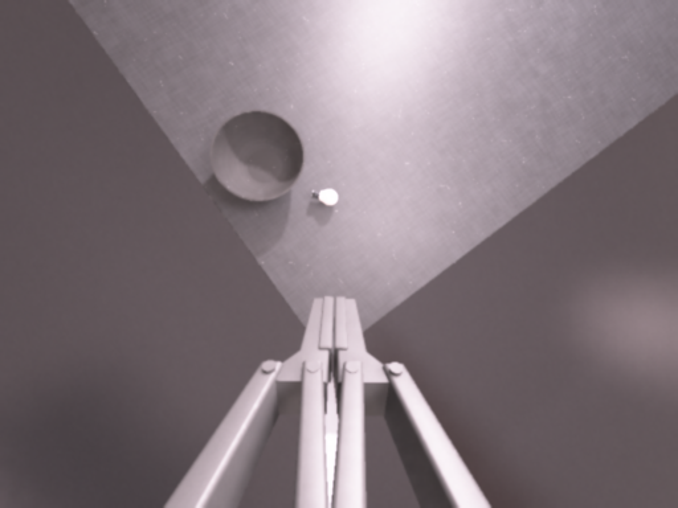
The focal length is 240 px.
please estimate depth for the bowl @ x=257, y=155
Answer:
Depth: 41.9 centimetres.
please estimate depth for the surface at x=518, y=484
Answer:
Depth: 120.9 centimetres.
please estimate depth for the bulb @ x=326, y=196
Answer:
Depth: 40.6 centimetres.
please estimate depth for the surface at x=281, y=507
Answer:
Depth: 110.8 centimetres.
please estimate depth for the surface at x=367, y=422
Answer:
Depth: 115.4 centimetres.
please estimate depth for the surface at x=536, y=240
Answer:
Depth: 126.0 centimetres.
